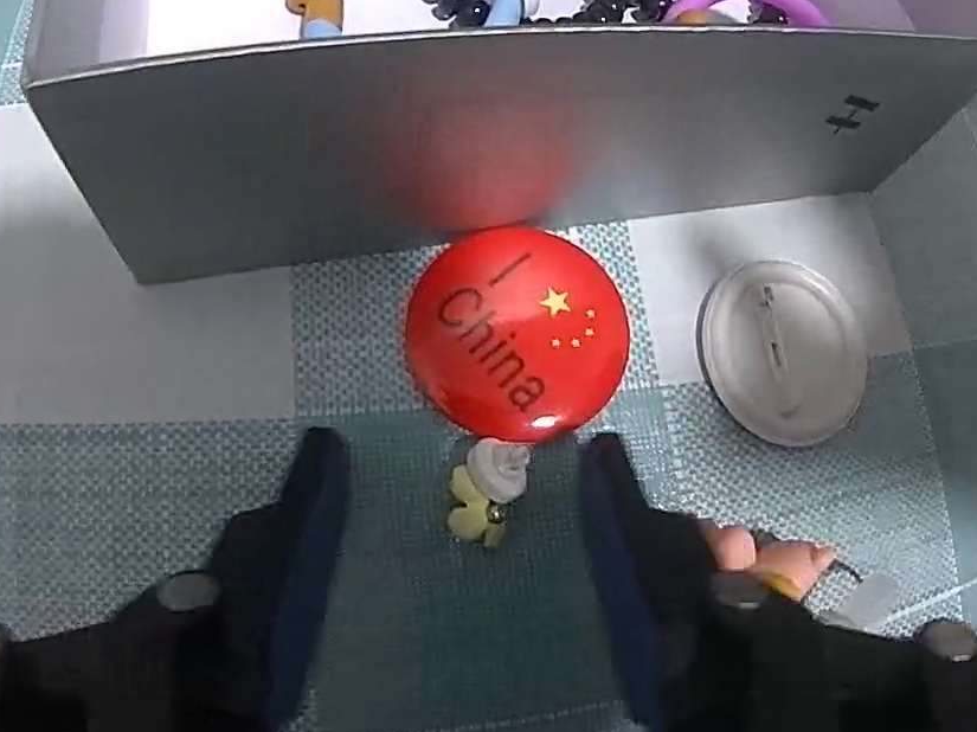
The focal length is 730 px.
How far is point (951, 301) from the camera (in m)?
0.160
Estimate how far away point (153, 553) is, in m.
0.114
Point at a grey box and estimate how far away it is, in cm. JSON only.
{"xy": [219, 145], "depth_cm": 9.8}
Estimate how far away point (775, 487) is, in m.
0.135
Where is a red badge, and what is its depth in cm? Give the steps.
Position in the image: (515, 320)
Edge pixels: (405, 335), (628, 335)
Span in the image = 628 - 405 = 223 px
Actual span ~ 4.2 cm
Distance from the camera = focal length * actual span / span in the image = 730 * 4.2 / 223 = 13.7 cm
